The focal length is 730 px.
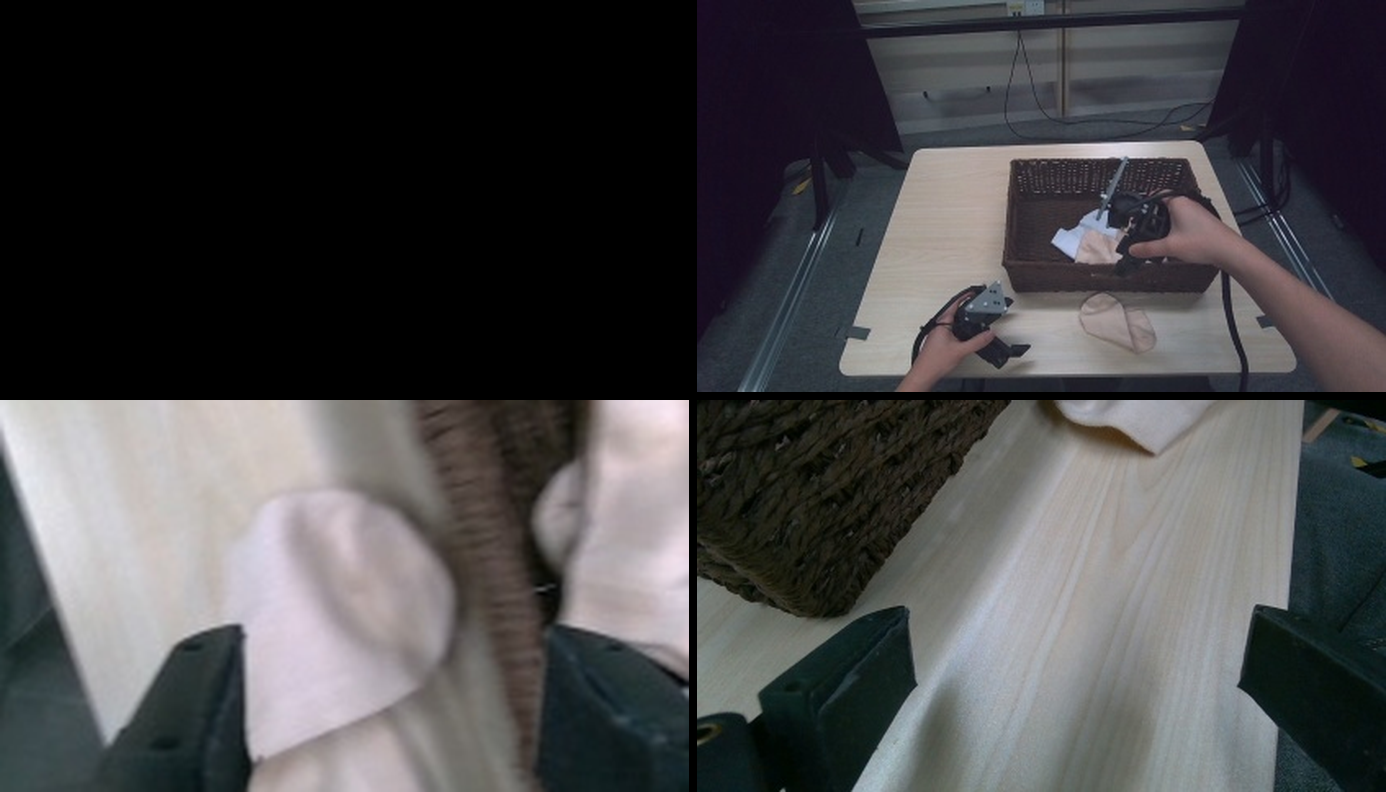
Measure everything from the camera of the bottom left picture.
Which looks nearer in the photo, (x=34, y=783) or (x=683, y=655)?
(x=683, y=655)

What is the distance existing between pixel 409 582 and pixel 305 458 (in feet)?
0.191

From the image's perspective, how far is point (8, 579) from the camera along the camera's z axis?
38.3cm

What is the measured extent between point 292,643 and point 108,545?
79mm

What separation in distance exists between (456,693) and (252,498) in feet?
0.335

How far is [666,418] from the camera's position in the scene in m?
0.224

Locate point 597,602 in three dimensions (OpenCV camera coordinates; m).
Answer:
(0.075, 0.002, 0.217)

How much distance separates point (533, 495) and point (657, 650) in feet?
0.216

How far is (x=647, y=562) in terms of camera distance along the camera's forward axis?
21.3 centimetres

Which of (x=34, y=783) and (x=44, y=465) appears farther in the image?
(x=34, y=783)

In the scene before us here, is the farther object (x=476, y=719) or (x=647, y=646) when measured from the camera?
(x=476, y=719)

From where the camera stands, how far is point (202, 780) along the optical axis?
0.230 feet

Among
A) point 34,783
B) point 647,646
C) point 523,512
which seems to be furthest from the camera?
point 34,783

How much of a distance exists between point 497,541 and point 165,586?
15.7 cm

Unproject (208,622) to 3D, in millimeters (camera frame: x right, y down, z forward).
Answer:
(-51, 10, 271)

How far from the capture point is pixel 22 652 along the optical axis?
39.7cm

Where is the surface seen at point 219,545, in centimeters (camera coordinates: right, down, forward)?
(-4.7, -1.8, 27.0)

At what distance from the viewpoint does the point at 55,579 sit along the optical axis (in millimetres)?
277

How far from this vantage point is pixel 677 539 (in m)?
0.211

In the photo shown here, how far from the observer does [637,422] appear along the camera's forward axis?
22.4 cm

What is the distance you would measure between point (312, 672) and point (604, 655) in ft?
0.594

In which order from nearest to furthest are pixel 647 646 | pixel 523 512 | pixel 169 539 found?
pixel 647 646 → pixel 523 512 → pixel 169 539

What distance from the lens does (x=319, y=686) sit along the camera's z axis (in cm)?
26.6
